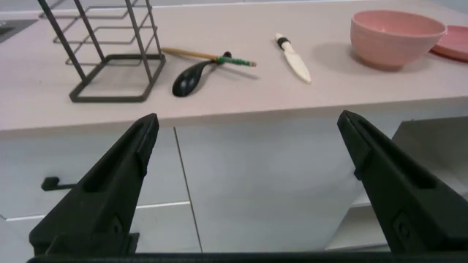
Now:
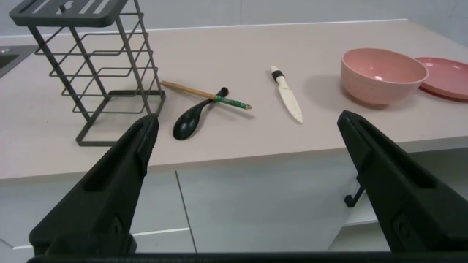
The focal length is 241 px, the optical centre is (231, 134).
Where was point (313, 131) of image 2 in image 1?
[322, 90]
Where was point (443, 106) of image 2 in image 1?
[462, 68]
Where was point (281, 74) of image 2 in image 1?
[286, 40]
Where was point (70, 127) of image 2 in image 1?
[65, 87]
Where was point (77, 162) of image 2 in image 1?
[71, 116]
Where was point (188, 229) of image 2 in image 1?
[188, 202]
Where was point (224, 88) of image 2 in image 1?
[227, 52]
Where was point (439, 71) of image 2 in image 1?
[455, 37]
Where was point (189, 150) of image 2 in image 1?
[189, 105]
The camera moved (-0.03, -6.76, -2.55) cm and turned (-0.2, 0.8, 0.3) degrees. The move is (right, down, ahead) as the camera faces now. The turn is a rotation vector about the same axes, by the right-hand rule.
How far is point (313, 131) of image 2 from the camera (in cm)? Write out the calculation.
In image 1: (322, 90)
Lens distortion: small
With the camera's turn undone = (322, 90) rotated by (0.2, -0.8, -0.3) degrees = (318, 89)
Disparity in y = 89 - 131 = -42 px
Pixels from centre = 89 - 134 = -45 px
Depth = (focal length · move down - pixels from centre · move ahead) / disparity = (241 · (-6.76) - (-45) · (-2.55)) / (-42) = (-1629.16 - 114.75) / (-42) = -1743.91 / (-42) = 41.5 cm
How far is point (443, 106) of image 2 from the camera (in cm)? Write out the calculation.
In image 1: (462, 68)
Lens distortion: small
With the camera's turn undone = (462, 68) rotated by (0.2, -0.8, -0.3) degrees = (456, 67)
Disparity in y = 67 - 106 = -39 px
Pixels from centre = 67 - 134 = -67 px
Depth = (focal length · move down - pixels from centre · move ahead) / disparity = (241 · (-6.76) - (-67) · (-2.55)) / (-39) = (-1629.16 - 170.85) / (-39) = -1800.01 / (-39) = 46.2 cm
